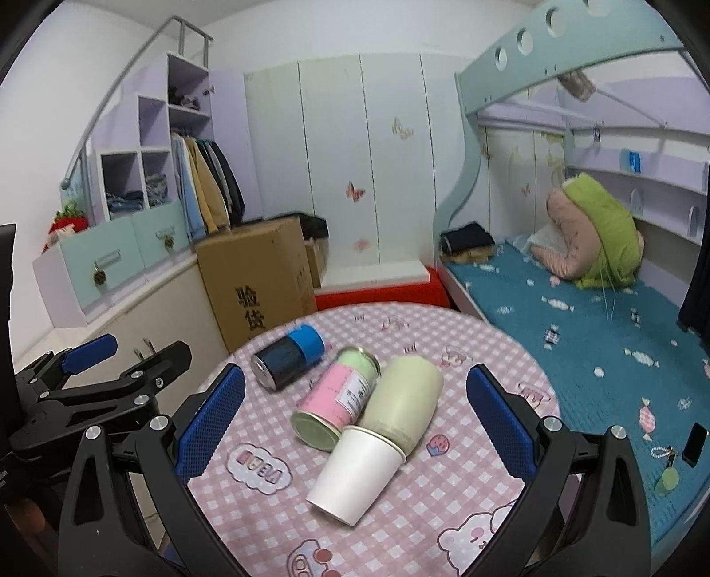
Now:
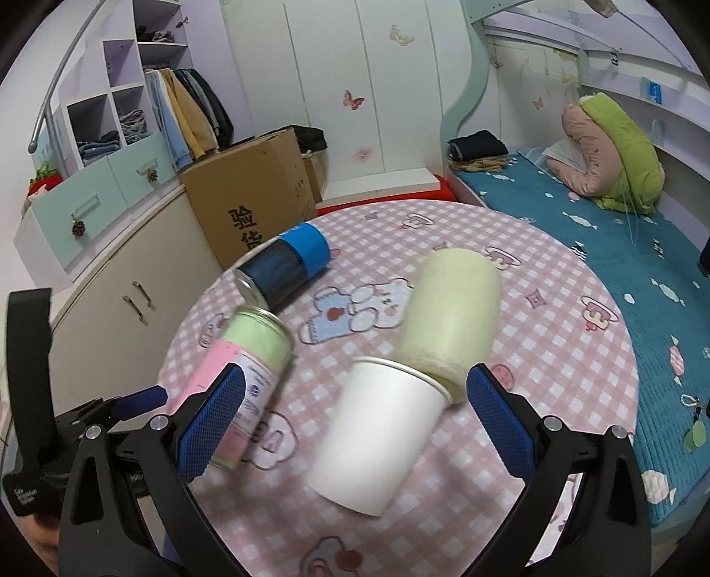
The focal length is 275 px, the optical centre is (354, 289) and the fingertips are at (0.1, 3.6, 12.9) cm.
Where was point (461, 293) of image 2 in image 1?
[409, 386]
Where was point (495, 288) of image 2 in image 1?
[435, 383]
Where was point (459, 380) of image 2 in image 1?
[401, 442]
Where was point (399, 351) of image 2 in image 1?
[363, 421]
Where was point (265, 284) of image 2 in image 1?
[274, 368]
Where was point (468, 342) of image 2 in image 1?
[408, 419]
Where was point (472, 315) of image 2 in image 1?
[414, 400]
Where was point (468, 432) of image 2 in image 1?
[411, 477]
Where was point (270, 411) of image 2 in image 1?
[273, 457]
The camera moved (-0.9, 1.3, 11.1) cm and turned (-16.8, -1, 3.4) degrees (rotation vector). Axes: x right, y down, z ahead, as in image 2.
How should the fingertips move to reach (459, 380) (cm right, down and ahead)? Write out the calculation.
Match in image 1: (401, 442)
Lens distortion: large, but it has little effect on this depth
Without the rotation = (401, 442) rotated by (16.8, 1, -3.4) degrees = (407, 346)
Parallax in x = 407 - 459 = -52 px
Pixels from centre = 407 - 354 = 53 px
Depth = (focal length · move right - pixels from centre · move ahead) / parallax = (275 · (-0.9) - 53 · 11.1) / (-52) = (-247.5 - 588.3) / (-52) = -835.8 / (-52) = 16.1 cm
Right of the camera ≈ 6.8 cm
Down from the camera ≈ 5.9 cm
Offset = (right, down, depth) - fingertips = (6.8, 5.9, 16.1) - (0.1, 3.6, 12.9) = (6.7, 2.3, 3.2) cm
Between the fingers? no
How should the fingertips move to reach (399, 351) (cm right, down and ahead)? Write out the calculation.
Match in image 1: (363, 421)
Lens distortion: small
Without the rotation = (363, 421) rotated by (16.8, 1, -3.4) degrees = (372, 331)
Parallax in x = 372 - 399 = -27 px
Pixels from centre = 372 - 354 = 18 px
Depth = (focal length · move right - pixels from centre · move ahead) / parallax = (275 · (-0.9) - 18 · 11.1) / (-27) = (-247.5 - 199.8) / (-27) = -447.3 / (-27) = 16.6 cm
Right of the camera ≈ 2.8 cm
Down from the camera ≈ 3.9 cm
Offset = (right, down, depth) - fingertips = (2.8, 3.9, 16.6) - (0.1, 3.6, 12.9) = (2.7, 0.3, 3.7) cm
Between the fingers? no
